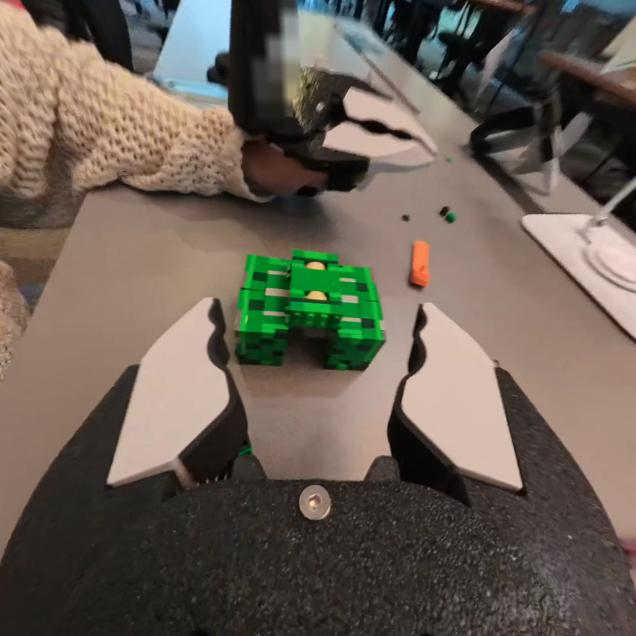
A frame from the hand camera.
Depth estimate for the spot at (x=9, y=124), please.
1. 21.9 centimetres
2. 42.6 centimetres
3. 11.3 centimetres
1. 21.9 centimetres
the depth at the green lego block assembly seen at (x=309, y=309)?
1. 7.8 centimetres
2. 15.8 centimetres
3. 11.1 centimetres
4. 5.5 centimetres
2. 15.8 centimetres
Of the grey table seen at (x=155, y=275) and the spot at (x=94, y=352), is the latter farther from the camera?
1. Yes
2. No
2. No
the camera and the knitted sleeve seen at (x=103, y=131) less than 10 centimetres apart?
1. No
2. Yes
1. No
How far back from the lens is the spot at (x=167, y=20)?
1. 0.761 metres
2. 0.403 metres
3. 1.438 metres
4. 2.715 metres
4. 2.715 metres
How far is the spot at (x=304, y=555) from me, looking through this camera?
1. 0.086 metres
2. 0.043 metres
2. 0.043 metres
